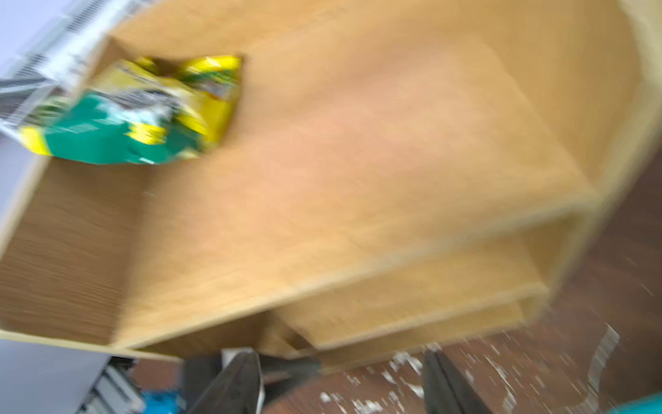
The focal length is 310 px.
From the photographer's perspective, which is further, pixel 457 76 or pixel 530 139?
pixel 457 76

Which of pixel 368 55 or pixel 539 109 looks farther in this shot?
pixel 368 55

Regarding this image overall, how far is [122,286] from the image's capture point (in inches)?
9.28

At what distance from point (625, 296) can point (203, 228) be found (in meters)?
0.486

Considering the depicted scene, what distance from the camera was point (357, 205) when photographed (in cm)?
18.8

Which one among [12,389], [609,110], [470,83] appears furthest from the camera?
[12,389]

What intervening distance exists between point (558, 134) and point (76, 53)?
19.43 inches

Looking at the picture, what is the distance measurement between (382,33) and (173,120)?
0.180 metres

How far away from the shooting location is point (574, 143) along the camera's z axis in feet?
0.474

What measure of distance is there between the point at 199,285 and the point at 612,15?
0.235 m

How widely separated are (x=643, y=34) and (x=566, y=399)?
408mm

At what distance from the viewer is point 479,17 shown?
202 mm

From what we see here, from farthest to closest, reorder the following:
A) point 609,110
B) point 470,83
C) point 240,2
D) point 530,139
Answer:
point 240,2 → point 470,83 → point 530,139 → point 609,110

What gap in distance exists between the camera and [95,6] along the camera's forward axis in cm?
42.0

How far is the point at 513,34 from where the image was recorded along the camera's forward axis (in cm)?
16.5

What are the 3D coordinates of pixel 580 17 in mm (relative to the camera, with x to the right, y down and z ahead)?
(93, -66, 113)

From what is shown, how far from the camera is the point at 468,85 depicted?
0.196 metres

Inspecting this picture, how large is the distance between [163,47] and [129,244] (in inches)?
7.26

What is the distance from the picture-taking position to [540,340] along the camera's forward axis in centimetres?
39.1

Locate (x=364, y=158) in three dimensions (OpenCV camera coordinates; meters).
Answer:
(0.022, -0.030, 0.202)

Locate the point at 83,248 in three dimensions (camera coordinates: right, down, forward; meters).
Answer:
(-0.173, 0.027, 0.219)

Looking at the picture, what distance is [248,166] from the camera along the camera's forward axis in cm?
24.2

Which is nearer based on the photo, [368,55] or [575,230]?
[575,230]
